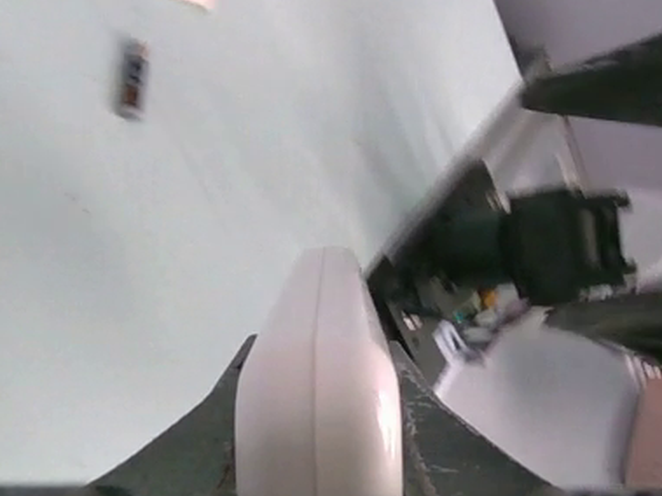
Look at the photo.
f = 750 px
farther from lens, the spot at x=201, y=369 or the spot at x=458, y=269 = The spot at x=458, y=269.
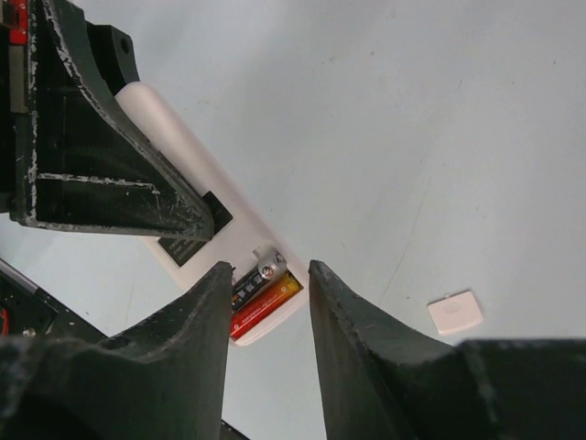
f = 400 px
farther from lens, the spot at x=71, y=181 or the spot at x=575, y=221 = The spot at x=575, y=221.
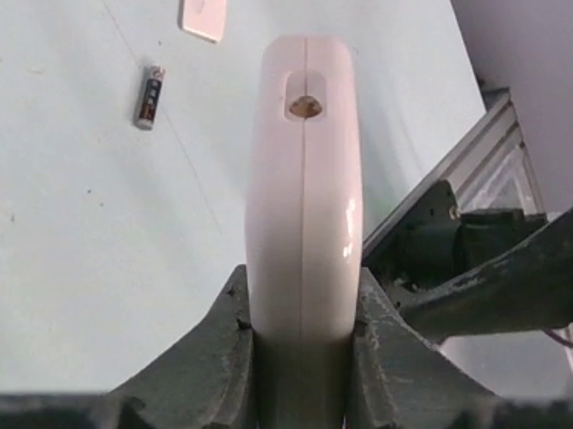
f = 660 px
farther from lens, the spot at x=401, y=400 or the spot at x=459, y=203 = The spot at x=459, y=203.
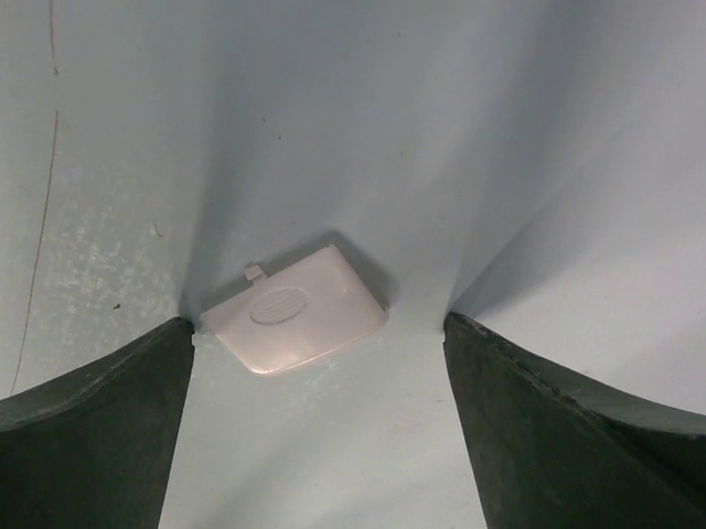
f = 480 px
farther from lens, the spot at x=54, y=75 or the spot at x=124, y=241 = The spot at x=124, y=241.
